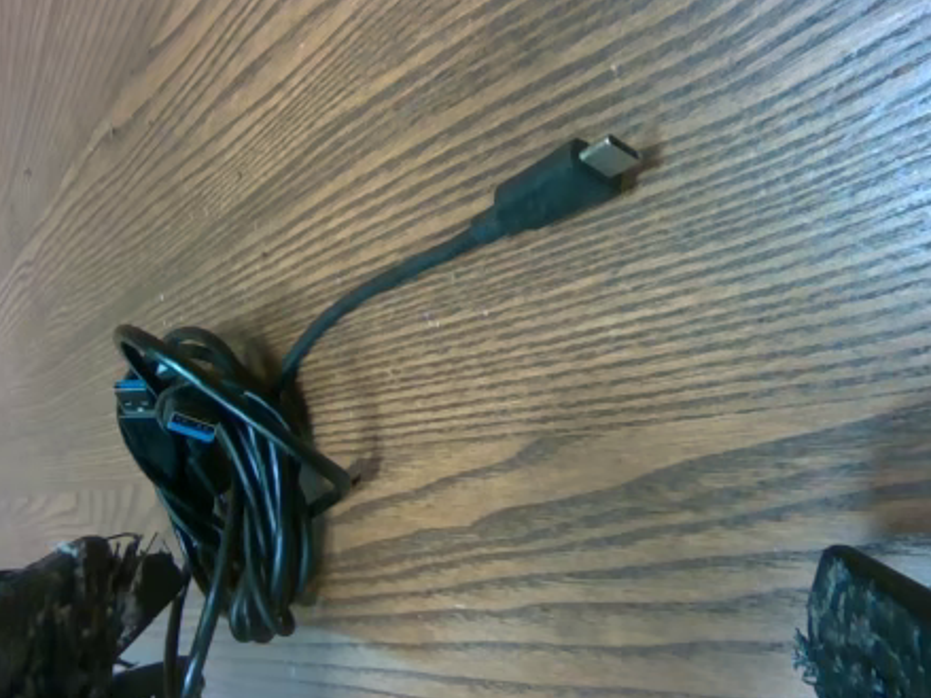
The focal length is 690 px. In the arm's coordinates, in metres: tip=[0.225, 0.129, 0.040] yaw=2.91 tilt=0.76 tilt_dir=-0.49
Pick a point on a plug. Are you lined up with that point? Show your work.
Plug: pixel (573, 179)
Spot straight below the gripper: (662, 459)
Gap right in the picture ~ -0.014 m
Gap up in the picture ~ 0.052 m
Picture right, in the arm's axes = (cos(yaw), sin(yaw)) = (cos(2.91), sin(2.91)) = (-0.973, 0.230)
Picture up, in the arm's axes = (-sin(yaw), cos(yaw)) = (-0.230, -0.973)
Move = gap right * picture right + gap up * picture up = -0.014 * (-0.973, 0.230) + 0.052 * (-0.230, -0.973) = (0.002, -0.054) m
Target = tip + move = (0.225, 0.129) + (0.002, -0.054) = (0.227, 0.075) m
Distance to move = sqrt(0.002**2 + (-0.054)**2) = 0.054 m
Lined up (within 0.02 m)? 0.054 >= 0.02, so no
